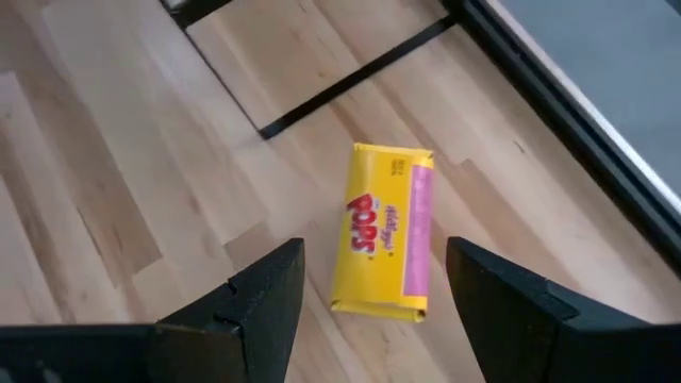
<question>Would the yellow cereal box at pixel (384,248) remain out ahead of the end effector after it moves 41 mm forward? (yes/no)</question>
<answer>no</answer>
